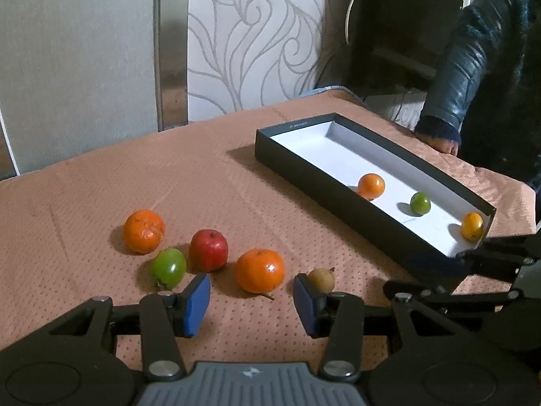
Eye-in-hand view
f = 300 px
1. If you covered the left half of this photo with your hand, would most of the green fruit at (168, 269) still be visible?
no
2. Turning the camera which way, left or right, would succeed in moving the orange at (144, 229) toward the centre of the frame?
left
